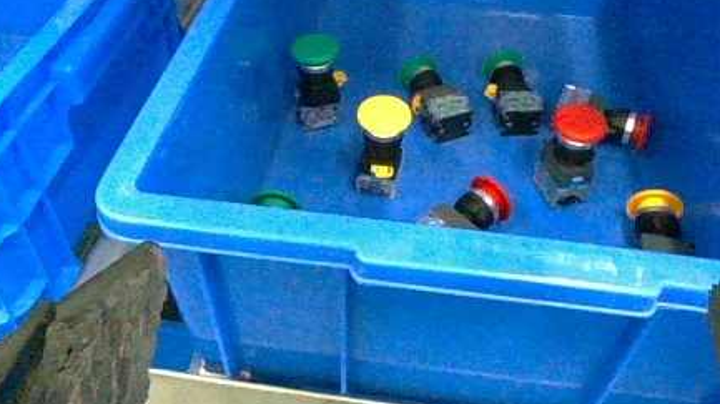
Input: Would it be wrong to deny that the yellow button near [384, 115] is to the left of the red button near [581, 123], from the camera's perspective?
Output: yes
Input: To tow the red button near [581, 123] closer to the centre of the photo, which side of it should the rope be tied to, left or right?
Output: left
